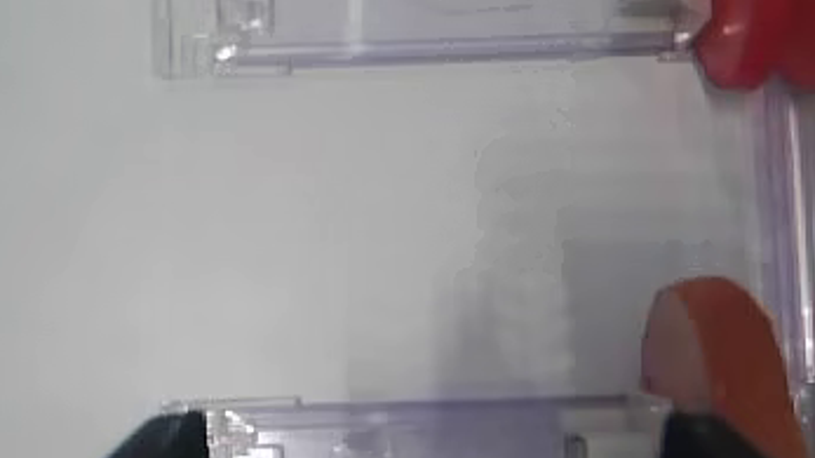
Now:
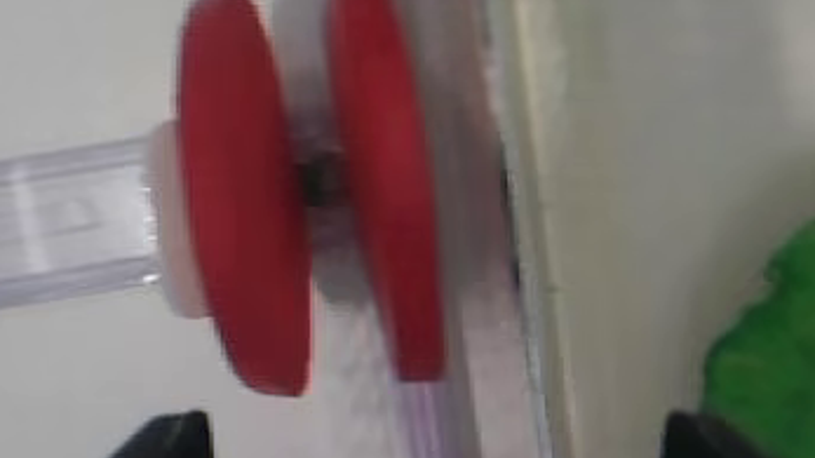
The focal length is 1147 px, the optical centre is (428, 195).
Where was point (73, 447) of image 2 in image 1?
[480, 190]
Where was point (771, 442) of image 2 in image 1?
out of view
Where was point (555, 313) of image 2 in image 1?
out of view
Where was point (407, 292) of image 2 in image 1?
out of view
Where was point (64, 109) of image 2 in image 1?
out of view
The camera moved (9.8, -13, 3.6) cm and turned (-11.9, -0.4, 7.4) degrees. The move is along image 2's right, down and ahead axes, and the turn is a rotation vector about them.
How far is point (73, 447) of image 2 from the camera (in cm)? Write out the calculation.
Same point in image 1: (480, 190)
Lens distortion: small
With the camera's turn undone = (480, 190) rotated by (11.9, 0.4, -7.4) degrees = (473, -59)
Parallax in y = -59 - 447 = -506 px
Pixels from centre = -59 - 195 = -254 px
Depth = (focal length * move down - pixels from centre * move ahead) / parallax = (1147 * (-13) - (-254) * 3.6) / (-506) = (-14911 - (-914.4)) / (-506) = -13996.6 / (-506) = 27.7 cm
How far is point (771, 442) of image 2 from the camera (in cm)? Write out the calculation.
Same point in image 1: out of view, so can't triangulate
Estimated depth ≈ 25.8 cm
